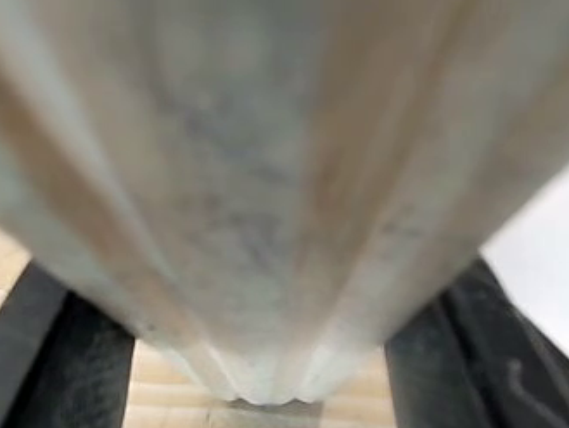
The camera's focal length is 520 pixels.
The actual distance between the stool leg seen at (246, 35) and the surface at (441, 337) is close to 2 in.
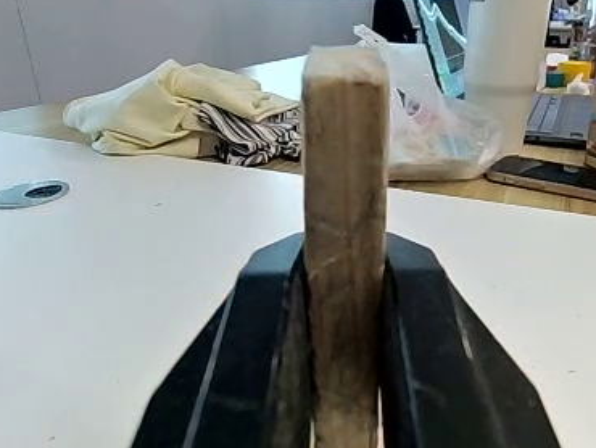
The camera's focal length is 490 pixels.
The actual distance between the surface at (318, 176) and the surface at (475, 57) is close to 21 in.
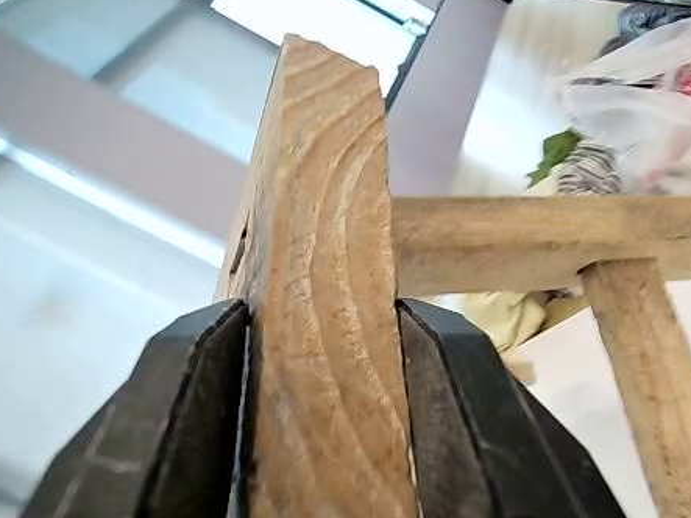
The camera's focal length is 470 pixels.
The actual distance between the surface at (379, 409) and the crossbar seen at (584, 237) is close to 4 in.
